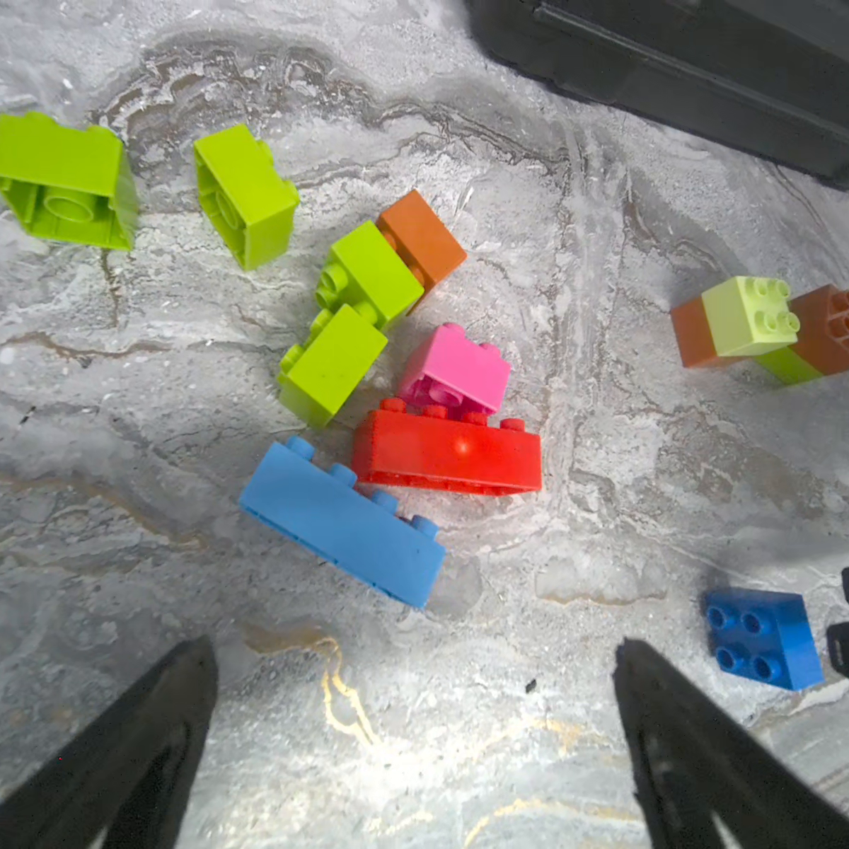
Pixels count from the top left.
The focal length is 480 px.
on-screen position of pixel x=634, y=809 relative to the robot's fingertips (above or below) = below
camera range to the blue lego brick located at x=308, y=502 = 14.2 cm
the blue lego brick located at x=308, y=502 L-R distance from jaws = left 3.2 cm
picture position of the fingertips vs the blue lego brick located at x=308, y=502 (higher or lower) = lower
